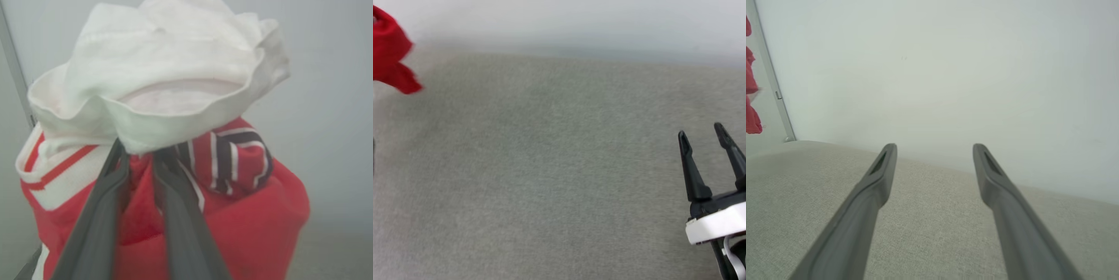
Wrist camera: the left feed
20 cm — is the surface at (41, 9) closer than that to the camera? No
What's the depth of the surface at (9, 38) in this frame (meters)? In camera coordinates, the surface at (9, 38) has a depth of 0.489 m.
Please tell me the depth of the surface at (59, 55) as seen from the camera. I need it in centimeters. Seen from the camera, the surface at (59, 55) lies at a depth of 53.4 cm.
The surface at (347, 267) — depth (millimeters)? The camera sees the surface at (347, 267) at a depth of 385 mm.
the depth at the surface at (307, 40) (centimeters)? The distance from the camera to the surface at (307, 40) is 43.3 cm.
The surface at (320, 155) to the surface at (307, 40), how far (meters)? The direct distance between the surface at (320, 155) and the surface at (307, 40) works out to 0.240 m.
